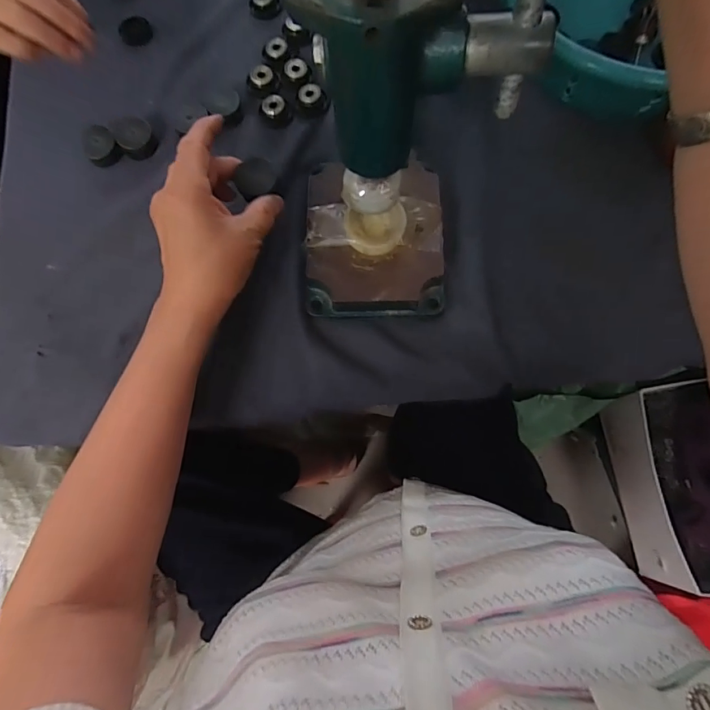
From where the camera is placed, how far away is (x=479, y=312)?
368 mm

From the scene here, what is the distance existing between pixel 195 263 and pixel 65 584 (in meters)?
0.207

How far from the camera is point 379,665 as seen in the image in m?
0.202

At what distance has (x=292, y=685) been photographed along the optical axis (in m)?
0.198

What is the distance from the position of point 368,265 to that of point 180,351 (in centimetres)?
15.6

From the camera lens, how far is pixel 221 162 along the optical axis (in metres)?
0.337

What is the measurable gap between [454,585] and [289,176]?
1.160ft

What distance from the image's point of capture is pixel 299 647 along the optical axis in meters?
0.222

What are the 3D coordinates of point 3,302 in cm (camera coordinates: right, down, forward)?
(-30.5, -4.6, 38.5)

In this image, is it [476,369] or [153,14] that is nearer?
[476,369]

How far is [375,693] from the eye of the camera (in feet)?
0.619

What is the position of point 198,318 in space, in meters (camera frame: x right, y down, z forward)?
(-0.106, -0.025, 0.299)

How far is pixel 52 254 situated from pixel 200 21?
293mm

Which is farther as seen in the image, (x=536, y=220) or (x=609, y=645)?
(x=536, y=220)

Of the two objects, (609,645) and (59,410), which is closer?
(609,645)

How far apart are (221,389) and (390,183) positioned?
8.14 inches

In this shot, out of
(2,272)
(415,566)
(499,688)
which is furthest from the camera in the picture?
(2,272)

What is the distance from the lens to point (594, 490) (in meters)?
0.796

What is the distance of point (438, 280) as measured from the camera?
37.1 centimetres

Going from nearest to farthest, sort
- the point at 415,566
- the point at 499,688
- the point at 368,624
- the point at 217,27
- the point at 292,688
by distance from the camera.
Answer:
the point at 499,688
the point at 292,688
the point at 368,624
the point at 415,566
the point at 217,27

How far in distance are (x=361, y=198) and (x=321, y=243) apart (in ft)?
0.226

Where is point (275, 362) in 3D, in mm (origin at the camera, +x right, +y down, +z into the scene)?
(-66, 6, 364)

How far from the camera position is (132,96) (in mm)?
439
